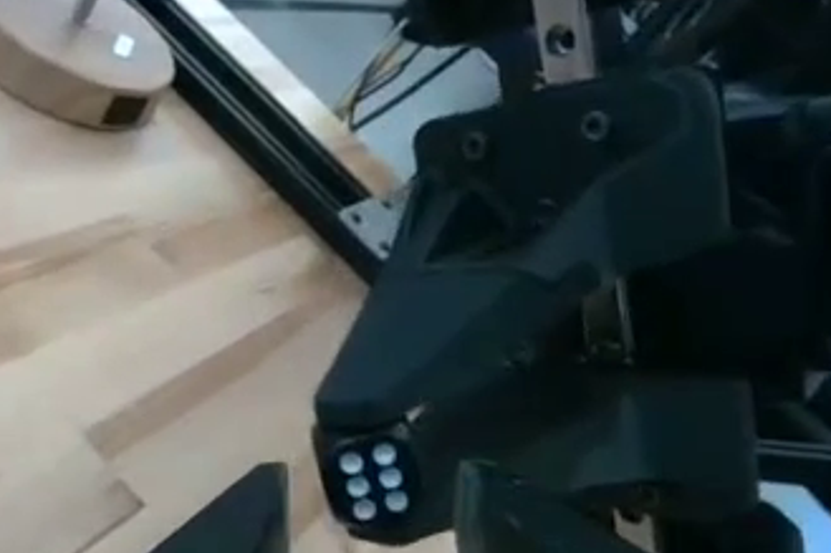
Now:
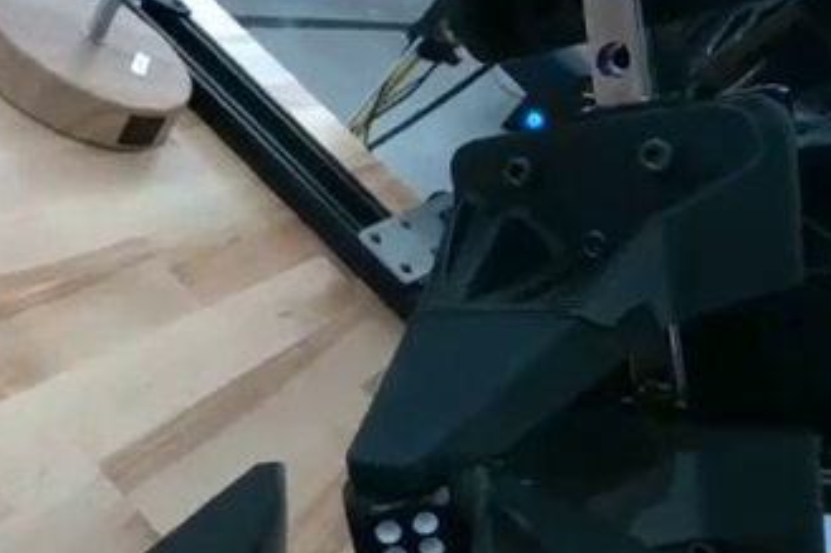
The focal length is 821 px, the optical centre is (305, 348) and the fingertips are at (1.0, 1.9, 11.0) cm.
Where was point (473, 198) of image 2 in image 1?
[434, 171]
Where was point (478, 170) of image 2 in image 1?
[438, 145]
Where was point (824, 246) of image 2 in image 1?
[751, 208]
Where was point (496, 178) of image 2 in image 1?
[455, 152]
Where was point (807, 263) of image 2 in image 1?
[734, 223]
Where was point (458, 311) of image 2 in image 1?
[418, 271]
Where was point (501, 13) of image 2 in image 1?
out of view
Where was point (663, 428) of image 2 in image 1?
[607, 375]
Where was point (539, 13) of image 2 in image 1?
out of view
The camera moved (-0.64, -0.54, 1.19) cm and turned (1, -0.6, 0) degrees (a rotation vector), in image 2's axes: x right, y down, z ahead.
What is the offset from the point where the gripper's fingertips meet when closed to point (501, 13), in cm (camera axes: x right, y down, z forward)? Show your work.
In image 1: out of view, so can't triangulate
Depth ≈ 15.4 cm
Right of the camera = (x - centre x) * depth / focal length = (501 - 305) * 15.4 / 821 = 3.7 cm
Down from the camera = (y - centre y) * depth / focal length = (13 - 348) * 15.4 / 821 = -6.3 cm
From the fingertips = (right, down, depth) - fingertips = (3.7, -6.3, 15.4) - (1.0, 1.9, 11.0) = (2.7, -8.2, 4.4) cm
Would the fingertips close on that exact spot? no
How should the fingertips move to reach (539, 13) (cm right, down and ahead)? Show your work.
In image 1: out of view, so can't triangulate
Depth ≈ 15.3 cm
Right of the camera = (x - centre x) * depth / focal length = (539 - 305) * 15.3 / 821 = 4.4 cm
Down from the camera = (y - centre y) * depth / focal length = (13 - 348) * 15.3 / 821 = -6.2 cm
From the fingertips = (right, down, depth) - fingertips = (4.4, -6.2, 15.3) - (1.0, 1.9, 11.0) = (3.4, -8.1, 4.3) cm
Would the fingertips close on that exact spot? no
